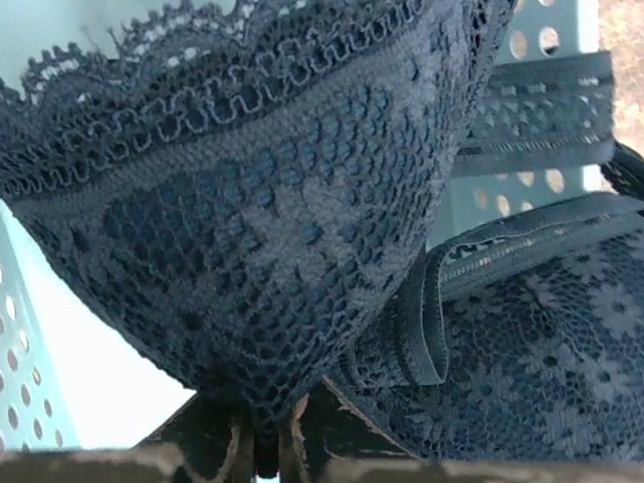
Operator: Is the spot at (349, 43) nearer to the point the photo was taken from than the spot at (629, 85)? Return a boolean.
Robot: true
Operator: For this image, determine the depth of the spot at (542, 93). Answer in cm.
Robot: 18.4 centimeters
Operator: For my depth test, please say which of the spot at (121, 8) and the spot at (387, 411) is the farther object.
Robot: the spot at (121, 8)
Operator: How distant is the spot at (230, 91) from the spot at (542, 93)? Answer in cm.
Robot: 13.4 centimeters
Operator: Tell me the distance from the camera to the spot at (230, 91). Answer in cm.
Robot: 7.8 centimeters
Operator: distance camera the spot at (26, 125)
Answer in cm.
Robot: 8.1 centimeters
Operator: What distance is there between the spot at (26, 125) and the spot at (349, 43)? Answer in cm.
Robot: 4.7 centimeters
